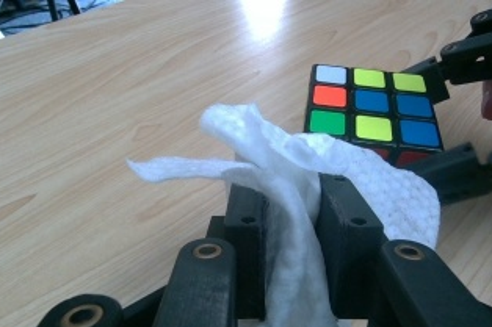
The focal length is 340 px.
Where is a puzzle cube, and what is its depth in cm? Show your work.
Position in the image: (370, 108)
Edges: (308, 108), (435, 124)
Size in the image = √((435 - 308)² + (124 - 108)²) = 128 px
True size ≈ 5.3 cm
Depth = focal length × true size / size in the image = 340 × 5.3 / 128 = 14.1 cm
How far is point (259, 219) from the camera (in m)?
0.08
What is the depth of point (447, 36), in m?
0.31
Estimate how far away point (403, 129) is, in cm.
13.8
